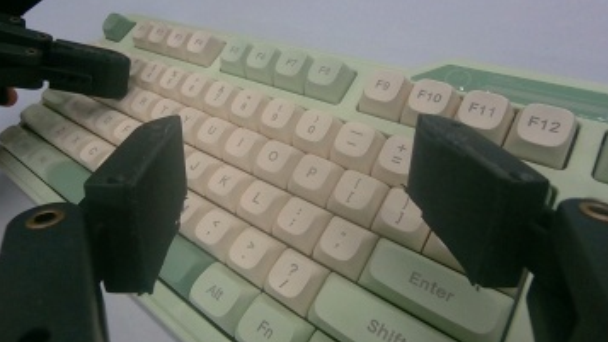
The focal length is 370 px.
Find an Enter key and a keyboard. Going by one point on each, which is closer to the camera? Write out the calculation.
Enter key: at (467, 308), depth ≈ 10.5 cm
Keyboard: at (309, 262), depth ≈ 12.8 cm
Depths: 10.5 < 12.8
Closer: Enter key
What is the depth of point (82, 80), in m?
0.203
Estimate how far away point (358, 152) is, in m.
0.142
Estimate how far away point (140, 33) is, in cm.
24.4
